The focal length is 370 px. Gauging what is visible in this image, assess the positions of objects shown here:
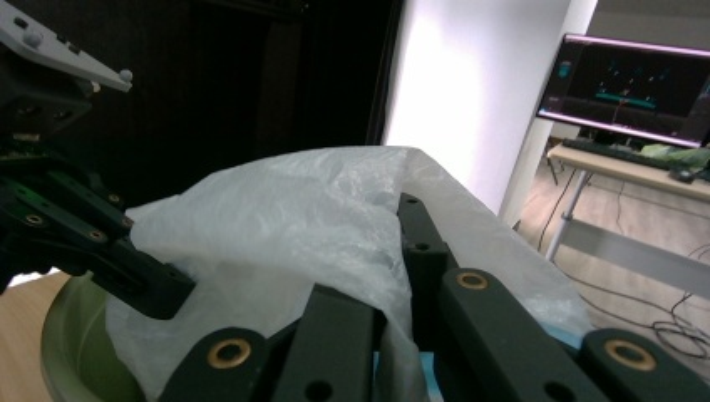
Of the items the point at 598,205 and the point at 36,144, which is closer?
the point at 36,144

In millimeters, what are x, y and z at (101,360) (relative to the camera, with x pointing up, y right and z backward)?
(-100, -157, -224)

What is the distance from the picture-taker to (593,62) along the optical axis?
150.1cm

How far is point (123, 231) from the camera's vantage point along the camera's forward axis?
0.579 feet

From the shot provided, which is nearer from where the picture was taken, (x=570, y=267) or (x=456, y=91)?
(x=456, y=91)

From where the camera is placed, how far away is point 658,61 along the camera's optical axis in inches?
55.39

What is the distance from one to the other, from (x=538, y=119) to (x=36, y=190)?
190.8 cm

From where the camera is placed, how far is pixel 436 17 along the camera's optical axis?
1.677m

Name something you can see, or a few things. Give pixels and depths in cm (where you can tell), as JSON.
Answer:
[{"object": "lit monitor", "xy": [637, 79], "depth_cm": 145.3}, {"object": "film", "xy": [318, 218]}]

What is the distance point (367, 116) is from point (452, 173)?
57.6 cm

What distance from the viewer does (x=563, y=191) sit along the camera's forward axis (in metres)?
3.146

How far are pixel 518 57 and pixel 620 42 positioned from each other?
377 millimetres

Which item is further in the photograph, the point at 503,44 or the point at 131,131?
the point at 503,44

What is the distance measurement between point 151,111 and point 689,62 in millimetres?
1952

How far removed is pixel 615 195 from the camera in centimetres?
357.5

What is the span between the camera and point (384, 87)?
5.338ft

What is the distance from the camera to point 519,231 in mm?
2429

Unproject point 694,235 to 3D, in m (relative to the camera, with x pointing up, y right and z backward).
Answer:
(-0.275, 2.683, -2.855)
